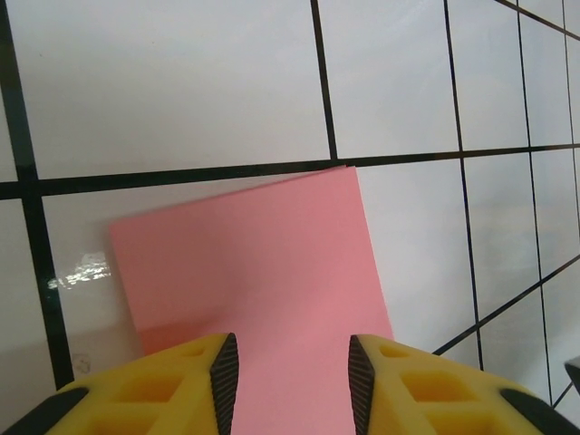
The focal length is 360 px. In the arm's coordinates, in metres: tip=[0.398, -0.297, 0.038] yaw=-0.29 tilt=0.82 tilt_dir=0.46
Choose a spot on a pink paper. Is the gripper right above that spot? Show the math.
Pink paper: at (268, 265)
Going straight down, the gripper lands at: (239, 329)
Offset right in the image: about 0.012 m
Offset up in the image: about 0.020 m
Image right, in the arm's axes = (cos(yaw), sin(yaw)) = (cos(-0.29), sin(-0.29)) = (0.958, -0.286)
Image up, in the arm's axes = (-sin(yaw), cos(yaw)) = (0.286, 0.958)
Move = offset right * image right + offset up * image up = 0.012 * (0.958, -0.286) + 0.020 * (0.286, 0.958) = (0.017, 0.016) m
Target = tip + move = (0.398, -0.297) + (0.017, 0.016) = (0.415, -0.281) m
Distance to move = sqrt(0.017^2 + 0.016^2) = 0.023 m
Lined up (within 0.02 m)? 0.023 >= 0.02, so no
